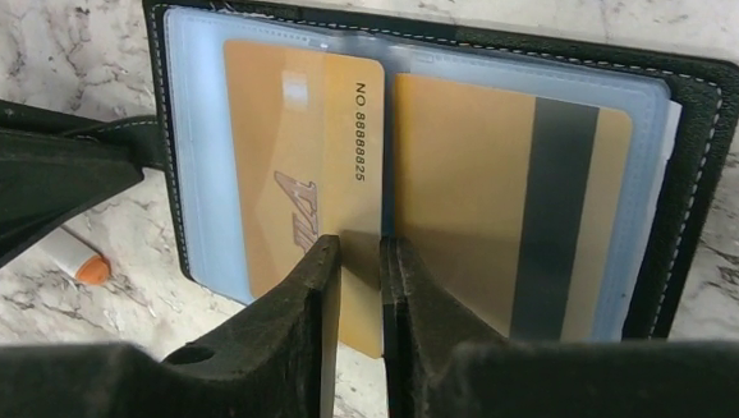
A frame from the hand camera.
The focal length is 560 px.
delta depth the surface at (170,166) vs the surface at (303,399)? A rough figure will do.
about 11 cm
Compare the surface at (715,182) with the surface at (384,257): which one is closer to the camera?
the surface at (715,182)
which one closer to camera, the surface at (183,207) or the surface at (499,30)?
the surface at (499,30)
